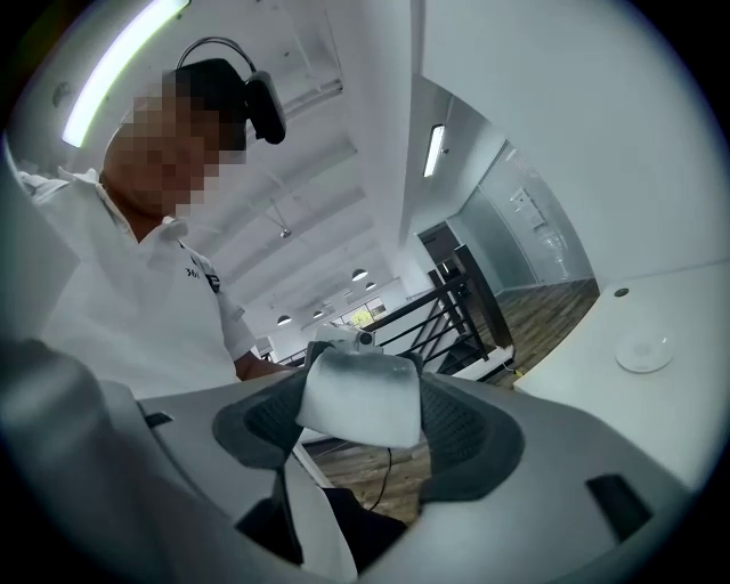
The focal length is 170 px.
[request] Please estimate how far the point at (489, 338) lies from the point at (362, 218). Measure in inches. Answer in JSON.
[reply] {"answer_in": 173.7}
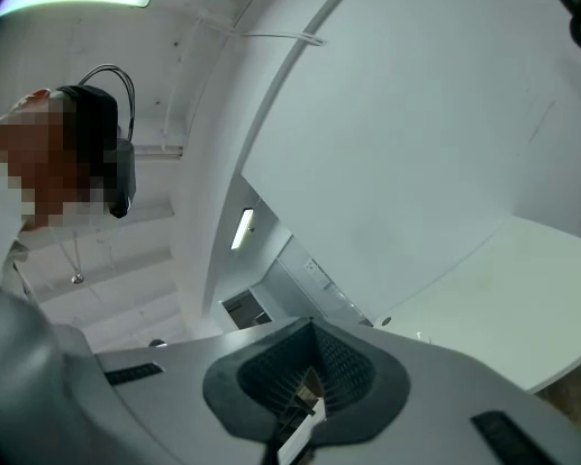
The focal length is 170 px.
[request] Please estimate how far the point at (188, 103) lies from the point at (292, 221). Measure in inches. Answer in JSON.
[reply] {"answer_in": 82.1}
